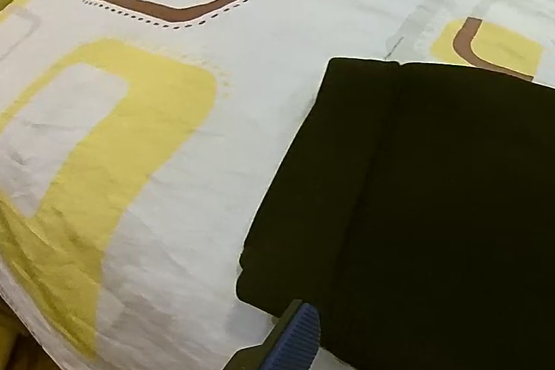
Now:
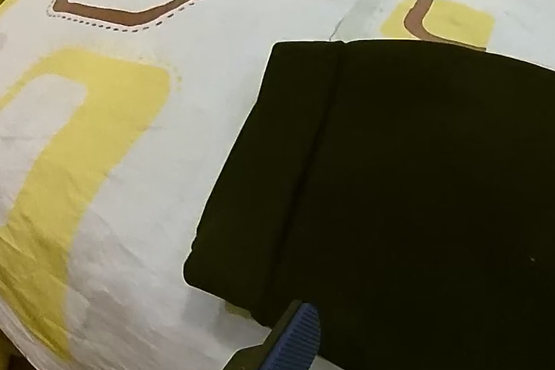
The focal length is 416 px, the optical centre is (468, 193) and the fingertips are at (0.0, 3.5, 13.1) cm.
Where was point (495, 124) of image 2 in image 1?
[548, 160]
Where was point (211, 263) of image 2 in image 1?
[264, 281]
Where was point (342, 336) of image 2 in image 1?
[388, 355]
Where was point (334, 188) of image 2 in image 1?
[391, 215]
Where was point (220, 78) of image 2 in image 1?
[270, 88]
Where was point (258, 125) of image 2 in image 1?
[311, 143]
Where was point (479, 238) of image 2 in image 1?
[529, 273]
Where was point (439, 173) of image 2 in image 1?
[494, 206]
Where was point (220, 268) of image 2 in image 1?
[274, 287]
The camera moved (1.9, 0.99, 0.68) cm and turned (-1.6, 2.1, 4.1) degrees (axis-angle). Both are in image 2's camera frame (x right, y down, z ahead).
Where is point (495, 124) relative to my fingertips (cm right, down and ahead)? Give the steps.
Match in image 1: (548, 160)
Lens distortion: small
With the camera's turn undone = (548, 160) rotated by (1.6, -2.1, -4.1) degrees = (530, 143)
Disparity in x = 530 - 495 = 35 px
Pixels from centre = 530 - 468 = 62 px
Depth = (focal length * move right - pixels from centre * move ahead) / disparity = (416 * 1.9 - 62 * 0.68) / 35 = (790.4 - 42.16) / 35 = 748.24 / 35 = 21.4 cm
Right of the camera = (x - centre x) * depth / focal length = (495 - 468) * 21.4 / 416 = 1.4 cm
Down from the camera = (y - centre y) * depth / focal length = (124 - 193) * 21.4 / 416 = -3.5 cm
Offset = (right, down, depth) - fingertips = (1.4, -3.5, 21.4) - (0.0, 3.5, 13.1) = (1.4, -7.0, 8.3) cm
Between the fingers? no
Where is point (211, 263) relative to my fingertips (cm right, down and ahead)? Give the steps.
Match in image 1: (264, 281)
Lens distortion: too large to triangulate
Estimated depth ≈ 15.8 cm
Right of the camera ≈ -11.5 cm
Down from the camera ≈ 3.1 cm
Offset = (right, down, depth) - fingertips = (-11.5, 3.1, 15.8) - (0.0, 3.5, 13.1) = (-11.5, -0.4, 2.7) cm
Between the fingers? no
